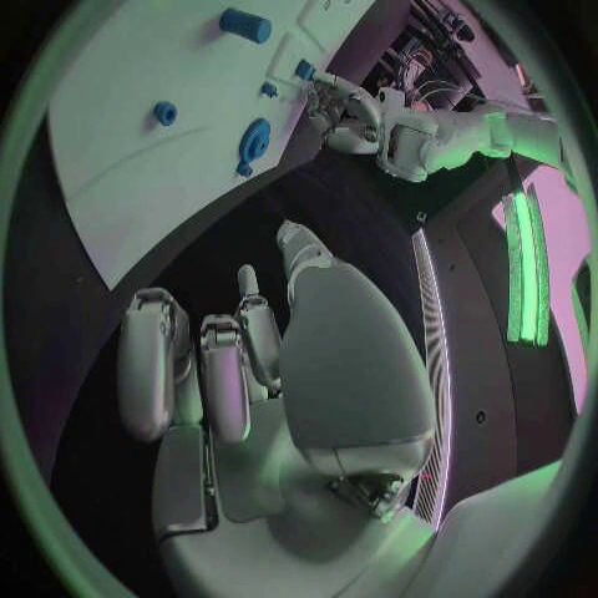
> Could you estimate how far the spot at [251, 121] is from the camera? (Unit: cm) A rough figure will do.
18
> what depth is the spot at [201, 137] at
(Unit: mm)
130
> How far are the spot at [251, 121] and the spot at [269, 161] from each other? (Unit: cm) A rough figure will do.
15
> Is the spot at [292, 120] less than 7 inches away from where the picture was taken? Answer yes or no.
no
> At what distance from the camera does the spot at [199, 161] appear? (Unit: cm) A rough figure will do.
15
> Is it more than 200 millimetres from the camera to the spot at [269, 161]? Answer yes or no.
yes
